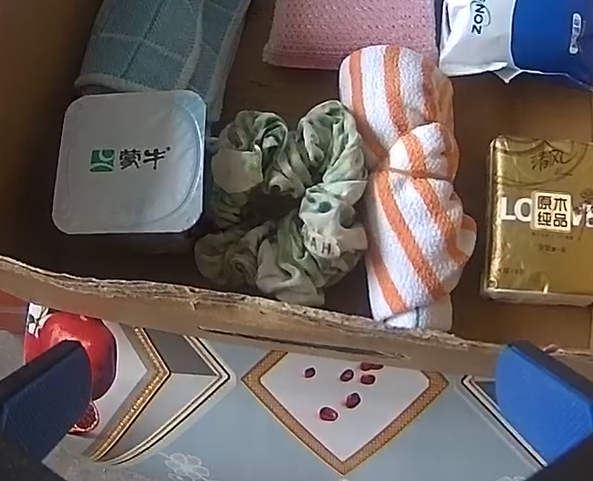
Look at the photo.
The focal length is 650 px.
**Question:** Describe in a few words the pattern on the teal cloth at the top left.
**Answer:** a grid of lines forming squares

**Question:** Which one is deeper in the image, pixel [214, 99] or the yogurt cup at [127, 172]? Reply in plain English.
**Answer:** Pixel [214, 99].

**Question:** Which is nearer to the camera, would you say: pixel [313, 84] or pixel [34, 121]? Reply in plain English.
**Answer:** Pixel [34, 121] is the nearer one.

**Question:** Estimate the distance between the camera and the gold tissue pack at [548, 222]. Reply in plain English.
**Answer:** 0.272 m or so.

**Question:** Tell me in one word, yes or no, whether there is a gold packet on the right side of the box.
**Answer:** Yes

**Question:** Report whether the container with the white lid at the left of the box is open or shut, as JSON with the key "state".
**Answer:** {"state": "shut"}

